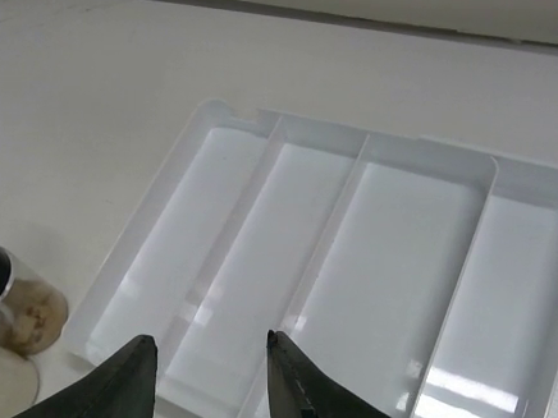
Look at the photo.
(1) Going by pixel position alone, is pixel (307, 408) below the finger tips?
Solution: Yes.
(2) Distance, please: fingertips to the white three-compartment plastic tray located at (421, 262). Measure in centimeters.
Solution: I estimate 28.3 cm.
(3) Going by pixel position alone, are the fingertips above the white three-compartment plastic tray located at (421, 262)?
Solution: No.
